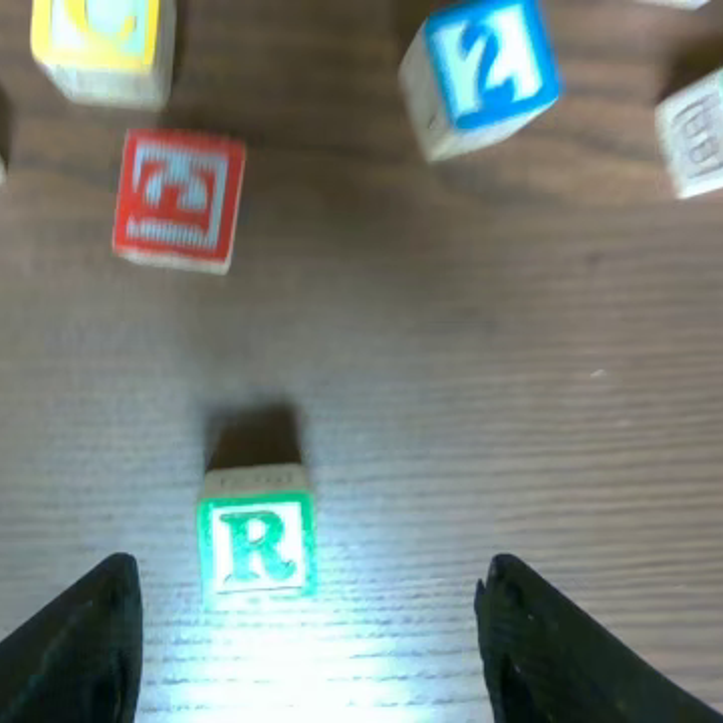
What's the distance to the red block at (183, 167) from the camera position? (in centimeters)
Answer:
15.8 cm or so.
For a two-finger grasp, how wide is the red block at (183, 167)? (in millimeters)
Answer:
My estimate is 29 mm.
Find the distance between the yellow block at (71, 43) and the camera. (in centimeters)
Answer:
Close to 15.5 cm.
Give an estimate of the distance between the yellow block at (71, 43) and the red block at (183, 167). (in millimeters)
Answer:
They're about 39 mm apart.
